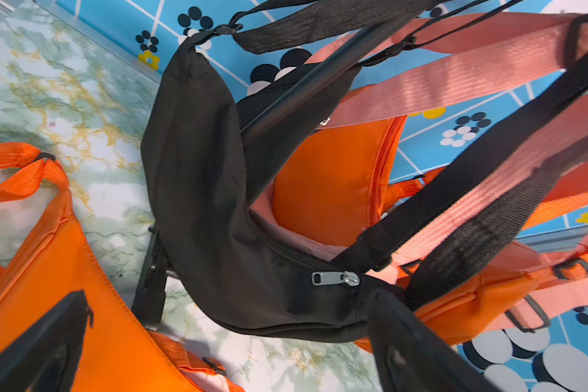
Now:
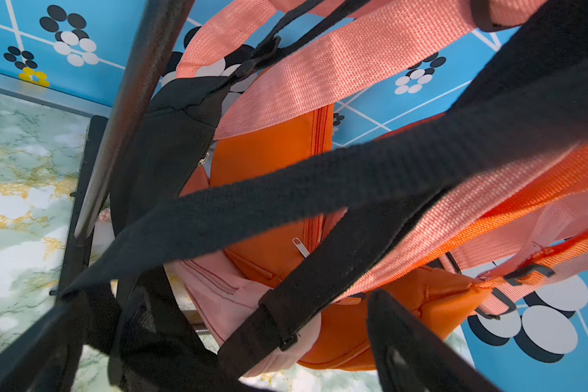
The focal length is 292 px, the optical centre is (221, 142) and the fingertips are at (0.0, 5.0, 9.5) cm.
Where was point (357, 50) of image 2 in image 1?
[470, 71]
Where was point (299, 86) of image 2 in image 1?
[412, 92]
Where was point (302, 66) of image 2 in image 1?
[419, 79]
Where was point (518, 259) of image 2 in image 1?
[566, 252]
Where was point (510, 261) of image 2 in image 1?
[560, 253]
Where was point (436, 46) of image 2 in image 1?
[530, 77]
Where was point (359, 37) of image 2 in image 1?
[474, 61]
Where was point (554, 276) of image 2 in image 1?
out of view
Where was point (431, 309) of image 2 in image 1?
[486, 292]
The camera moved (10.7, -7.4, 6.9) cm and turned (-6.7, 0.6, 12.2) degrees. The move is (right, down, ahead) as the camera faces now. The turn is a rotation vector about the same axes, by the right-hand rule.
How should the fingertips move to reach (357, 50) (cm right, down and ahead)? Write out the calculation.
In image 1: (470, 71)
Lens distortion: small
Without the rotation = (470, 71) rotated by (6.7, -0.6, -12.2) degrees = (451, -19)
Shift in x = 451 - 357 = 94 px
Pixels from centre = 451 - 221 = 230 px
Depth = (focal length × move right - pixels from centre × move ahead) / shift = (292 × 10.7 - 230 × 6.9) / 94 = (3124.4 - 1587) / 94 = 1537.4 / 94 = 16.4 cm
Right of the camera ≈ 7.6 cm
Down from the camera ≈ -4.8 cm
Offset = (right, down, depth) - fingertips = (7.6, -4.8, 16.4) - (0.0, 5.0, 9.5) = (7.6, -9.8, 6.9) cm
Is that point where the fingertips would close? no
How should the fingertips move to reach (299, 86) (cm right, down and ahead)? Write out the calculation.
In image 1: (412, 92)
Lens distortion: small
Without the rotation = (412, 92) rotated by (6.7, -0.6, -12.2) degrees = (395, 16)
Shift in x = 395 - 299 = 96 px
Pixels from centre = 395 - 221 = 174 px
Depth = (focal length × move right - pixels from centre × move ahead) / shift = (292 × 10.7 - 174 × 6.9) / 96 = (3124.4 - 1200.6) / 96 = 1923.8 / 96 = 20.0 cm
Right of the camera ≈ 5.3 cm
Down from the camera ≈ -3.6 cm
Offset = (right, down, depth) - fingertips = (5.3, -3.6, 20.0) - (0.0, 5.0, 9.5) = (5.3, -8.6, 10.5) cm
Is that point where the fingertips would close? no
